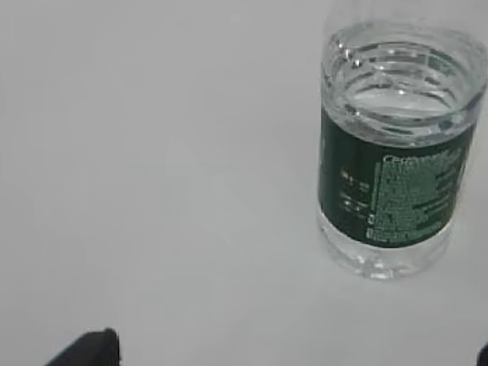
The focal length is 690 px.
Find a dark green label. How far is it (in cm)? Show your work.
Pixel: (390, 197)
Edges: (320, 176), (458, 189)
Apparent size = √((458 − 320)² + (189 − 176)²) = 139 px
Physical size ≈ 5.4 cm
Depth = focal length × physical size / apparent size = 690 × 5.4 / 139 = 26.8 cm
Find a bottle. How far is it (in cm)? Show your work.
Pixel: (412, 24)
Edges: (321, 86), (483, 90)
Apparent size = √((483 − 321)² + (90 − 86)²) = 162 px
Physical size ≈ 5.6 cm
Depth = focal length × physical size / apparent size = 690 × 5.6 / 162 = 23.9 cm
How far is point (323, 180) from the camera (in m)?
0.27
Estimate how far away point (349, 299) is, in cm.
29.1
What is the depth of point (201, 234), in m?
0.31
